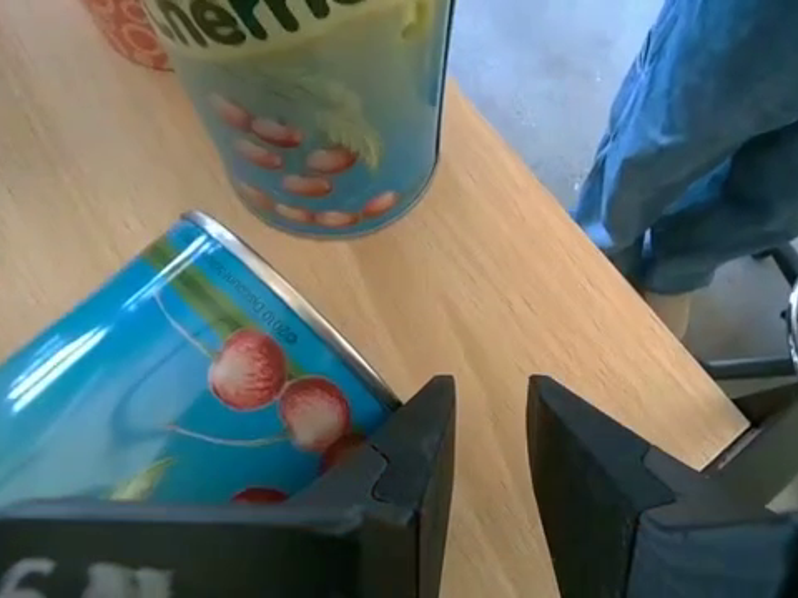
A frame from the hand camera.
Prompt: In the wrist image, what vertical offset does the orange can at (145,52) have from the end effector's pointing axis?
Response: 7.3 cm up

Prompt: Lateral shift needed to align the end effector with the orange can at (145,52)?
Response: 10.3 cm to the left

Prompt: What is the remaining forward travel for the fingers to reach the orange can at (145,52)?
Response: 9.0 cm

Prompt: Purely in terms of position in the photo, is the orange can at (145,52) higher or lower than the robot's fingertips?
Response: higher

